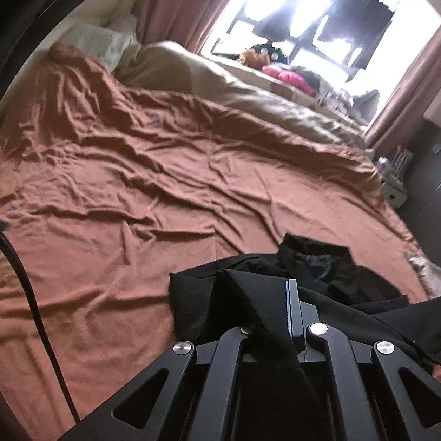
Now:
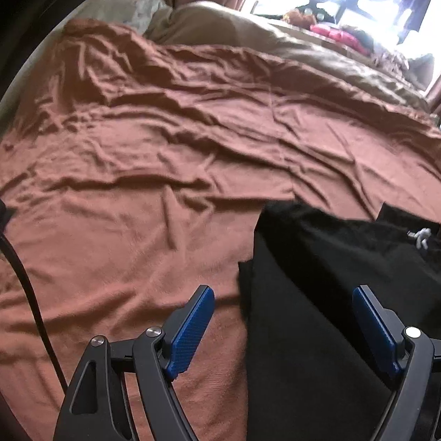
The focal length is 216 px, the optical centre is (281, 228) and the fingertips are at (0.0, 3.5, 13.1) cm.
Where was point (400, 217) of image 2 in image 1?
[306, 246]
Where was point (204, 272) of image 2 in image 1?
[147, 280]
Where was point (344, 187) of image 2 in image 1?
[258, 223]
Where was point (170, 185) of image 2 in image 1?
[126, 220]
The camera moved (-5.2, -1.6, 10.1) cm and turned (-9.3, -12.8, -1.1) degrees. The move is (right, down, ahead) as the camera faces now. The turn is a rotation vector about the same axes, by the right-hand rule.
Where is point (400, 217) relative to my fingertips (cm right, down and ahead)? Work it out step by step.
In image 1: (306, 246)
Lens distortion: too large to triangulate
Estimated depth: about 30.2 cm
Right of the camera: about 18.7 cm
Down from the camera: about -1.7 cm
From the fingertips = (right, down, depth) - fingertips = (18.7, -1.7, 30.2) - (0.0, 3.5, 13.1) = (18.7, -5.2, 17.1) cm
Would closing now pinch that exact spot? no
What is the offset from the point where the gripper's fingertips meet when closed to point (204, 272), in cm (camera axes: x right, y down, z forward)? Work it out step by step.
In image 1: (147, 280)
Lens distortion: too large to triangulate
Estimated depth: about 18.7 cm
Right of the camera: about -7.1 cm
Down from the camera: about 4.0 cm
From the fingertips = (right, down, depth) - fingertips = (-7.1, 4.0, 18.7) - (0.0, 3.5, 13.1) = (-7.1, 0.5, 5.6) cm
Would closing now pinch that exact spot? no
